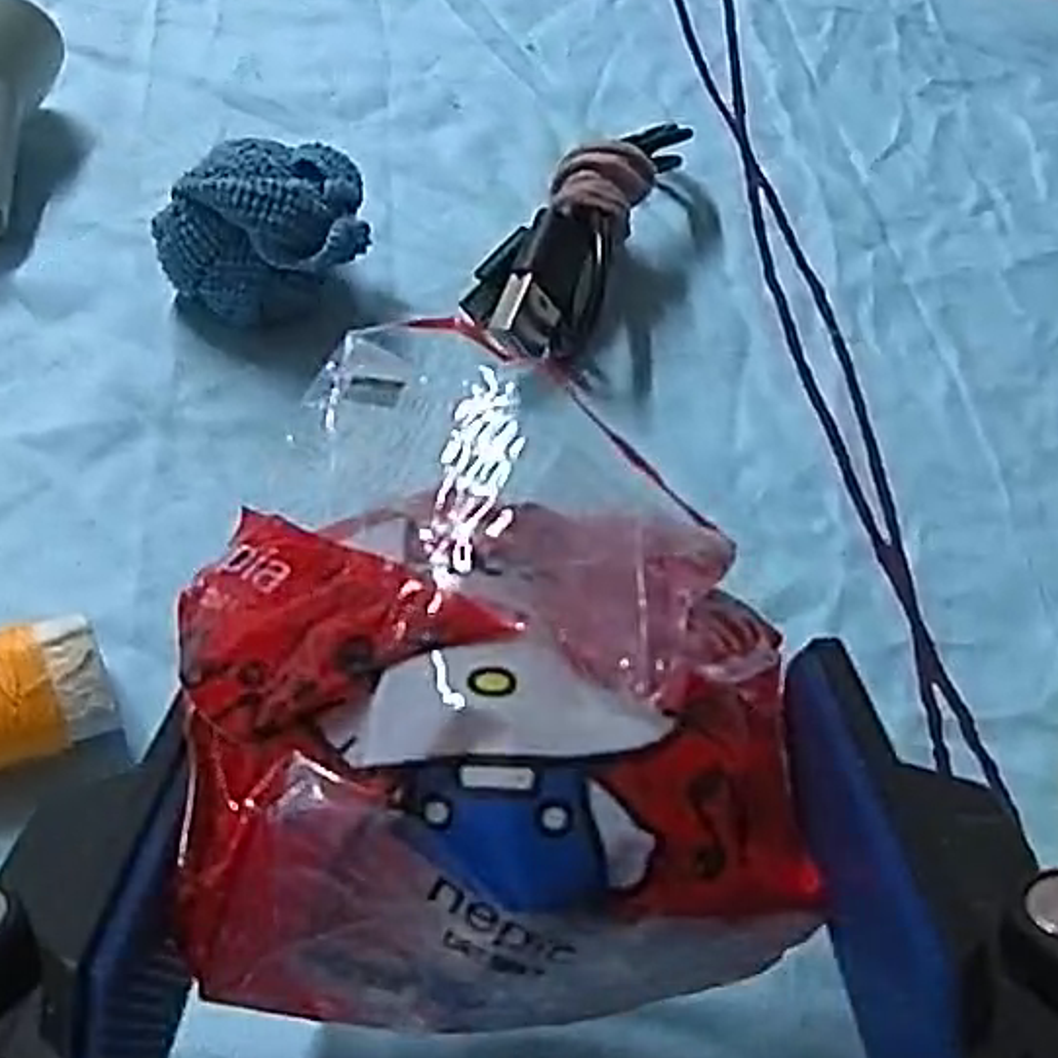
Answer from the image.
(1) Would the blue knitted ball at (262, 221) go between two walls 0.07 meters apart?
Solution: yes
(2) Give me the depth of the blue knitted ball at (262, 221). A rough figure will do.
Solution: about 8 inches
